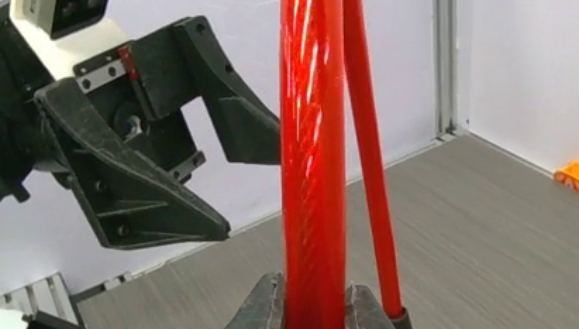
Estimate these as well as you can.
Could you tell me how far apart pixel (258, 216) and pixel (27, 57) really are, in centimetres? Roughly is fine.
66 centimetres.
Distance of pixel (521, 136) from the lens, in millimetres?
999 millimetres.
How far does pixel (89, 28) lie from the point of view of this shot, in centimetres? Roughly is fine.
38 centimetres.
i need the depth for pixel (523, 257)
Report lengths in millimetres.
778 millimetres.
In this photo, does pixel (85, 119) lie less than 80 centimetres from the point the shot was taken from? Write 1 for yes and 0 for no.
1
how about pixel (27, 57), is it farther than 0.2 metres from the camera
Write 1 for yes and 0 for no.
1
